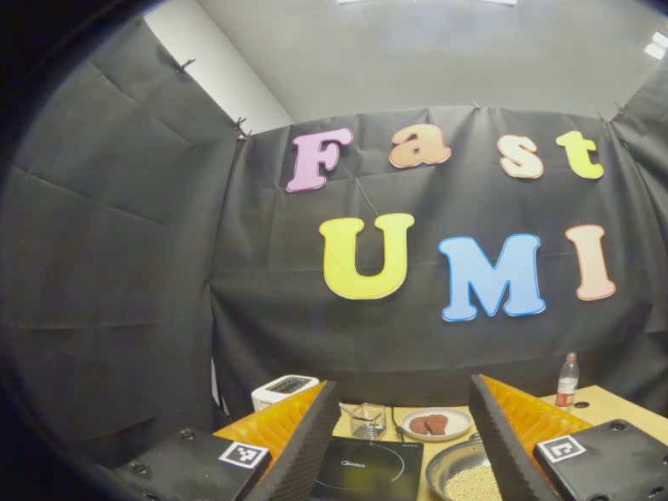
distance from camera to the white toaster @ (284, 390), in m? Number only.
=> 0.653
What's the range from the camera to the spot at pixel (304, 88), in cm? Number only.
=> 252.9
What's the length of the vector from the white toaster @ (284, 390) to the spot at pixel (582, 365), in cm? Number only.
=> 101.4
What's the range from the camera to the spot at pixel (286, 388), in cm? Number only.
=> 66.8
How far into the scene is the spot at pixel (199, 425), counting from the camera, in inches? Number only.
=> 29.9
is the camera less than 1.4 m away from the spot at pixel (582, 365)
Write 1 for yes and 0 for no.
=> 1
